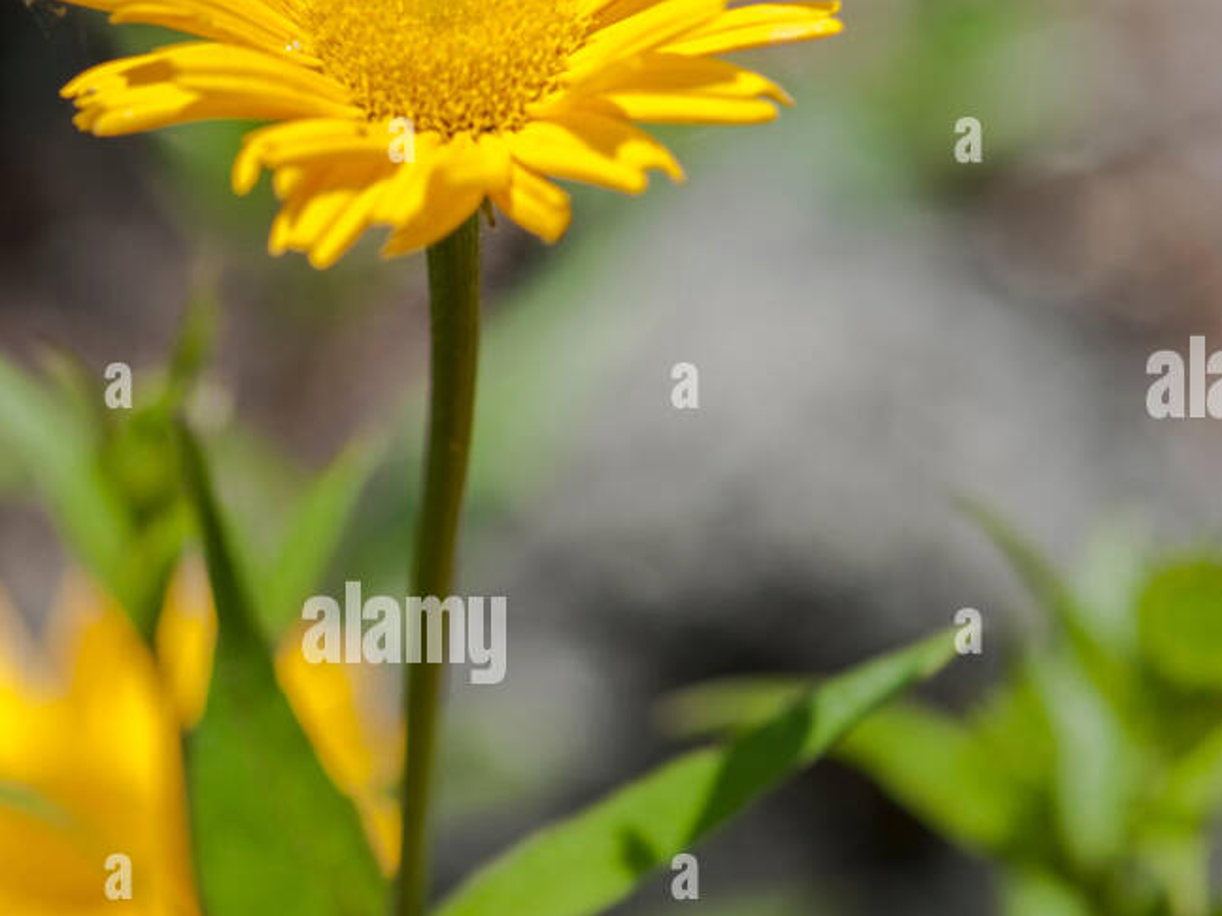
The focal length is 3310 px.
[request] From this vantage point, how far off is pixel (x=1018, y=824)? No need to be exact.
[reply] 26cm.
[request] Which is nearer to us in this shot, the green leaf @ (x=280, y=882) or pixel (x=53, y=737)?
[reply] The green leaf @ (x=280, y=882).
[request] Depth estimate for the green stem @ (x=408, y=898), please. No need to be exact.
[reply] 21cm.
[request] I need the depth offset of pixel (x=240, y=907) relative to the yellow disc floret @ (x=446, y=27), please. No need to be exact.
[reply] 3cm.
